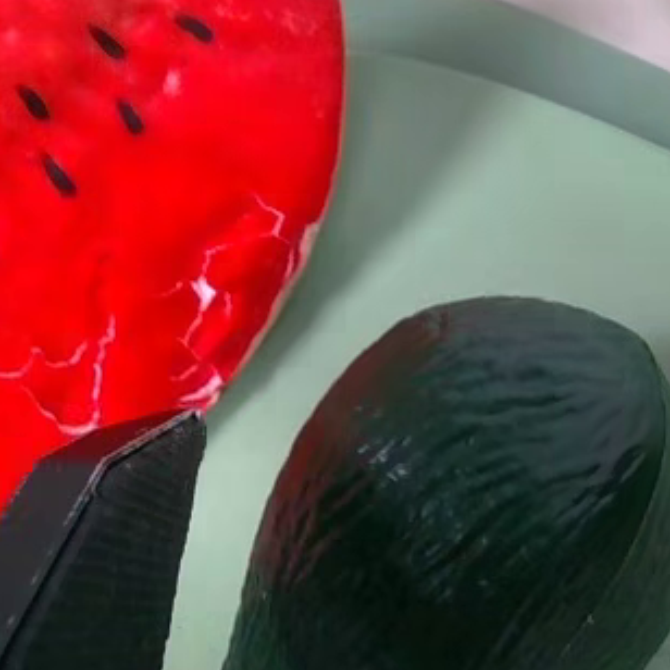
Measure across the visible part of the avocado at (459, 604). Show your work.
Actual size ≈ 5.3 cm
Edges: (253, 550), (653, 656)
Size in the image = √((653 − 253)² + (656 − 550)²) = 414 px
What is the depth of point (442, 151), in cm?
17.3
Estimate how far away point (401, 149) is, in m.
0.175
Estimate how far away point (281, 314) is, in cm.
17.0
